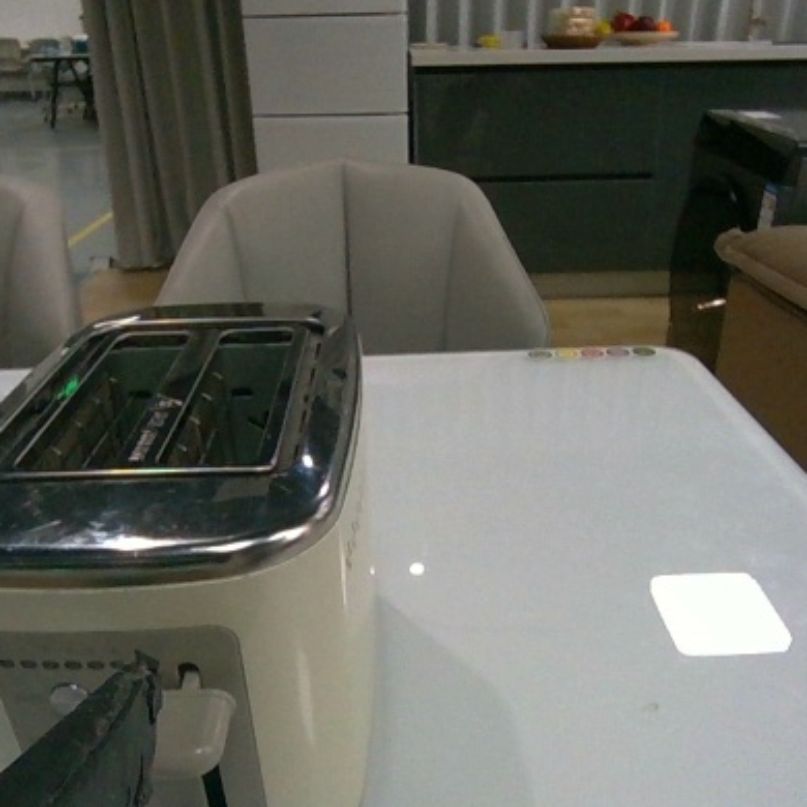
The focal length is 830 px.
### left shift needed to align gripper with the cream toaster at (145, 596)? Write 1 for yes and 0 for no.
1

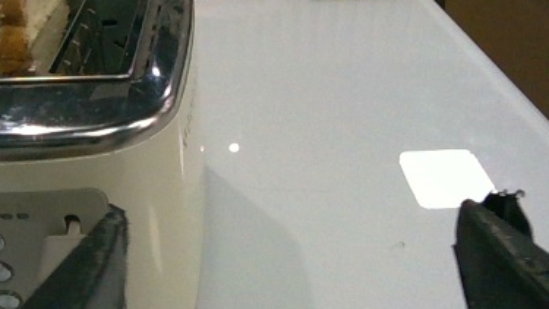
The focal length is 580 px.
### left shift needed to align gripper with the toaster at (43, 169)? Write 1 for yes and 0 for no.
1

